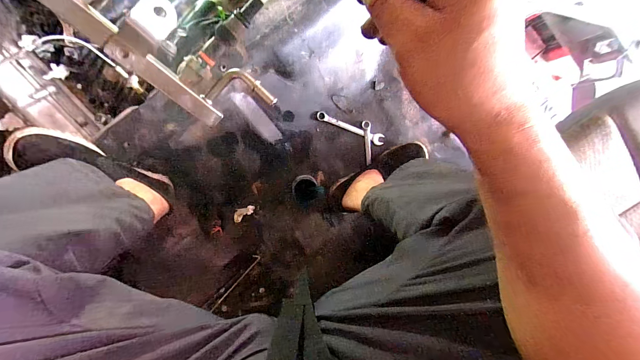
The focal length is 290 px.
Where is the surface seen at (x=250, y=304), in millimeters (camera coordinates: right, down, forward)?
(-172, 305, 712)

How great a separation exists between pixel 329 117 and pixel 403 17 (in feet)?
1.752

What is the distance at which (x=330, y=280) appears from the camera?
0.719 m

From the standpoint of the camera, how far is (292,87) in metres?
0.643

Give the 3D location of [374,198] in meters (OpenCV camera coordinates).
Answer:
(0.098, 0.034, 0.522)

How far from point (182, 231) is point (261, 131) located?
30.0 centimetres

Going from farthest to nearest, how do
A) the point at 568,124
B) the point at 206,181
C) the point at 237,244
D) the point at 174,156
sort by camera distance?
the point at 237,244, the point at 206,181, the point at 174,156, the point at 568,124

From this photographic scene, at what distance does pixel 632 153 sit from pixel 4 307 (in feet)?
2.574

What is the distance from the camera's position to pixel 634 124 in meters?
0.483

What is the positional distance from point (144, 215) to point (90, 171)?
0.338 feet

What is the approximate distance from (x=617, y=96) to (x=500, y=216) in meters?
0.469

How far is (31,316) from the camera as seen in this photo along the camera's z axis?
23.6cm

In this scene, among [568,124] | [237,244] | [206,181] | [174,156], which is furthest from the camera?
[237,244]

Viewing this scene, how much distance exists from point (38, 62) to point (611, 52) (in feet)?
5.251

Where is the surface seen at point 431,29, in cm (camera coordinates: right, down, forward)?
(5.9, -8.0, 15.3)

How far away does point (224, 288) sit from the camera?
2.328 feet

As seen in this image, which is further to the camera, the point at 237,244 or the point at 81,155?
the point at 237,244

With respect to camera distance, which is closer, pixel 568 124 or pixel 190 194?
pixel 568 124

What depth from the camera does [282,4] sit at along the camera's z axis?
0.535 m

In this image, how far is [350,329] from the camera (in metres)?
0.351

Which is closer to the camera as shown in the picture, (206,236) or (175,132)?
(175,132)

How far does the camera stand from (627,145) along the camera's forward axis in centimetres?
45.1

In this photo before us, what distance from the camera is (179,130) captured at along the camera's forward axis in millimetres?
563
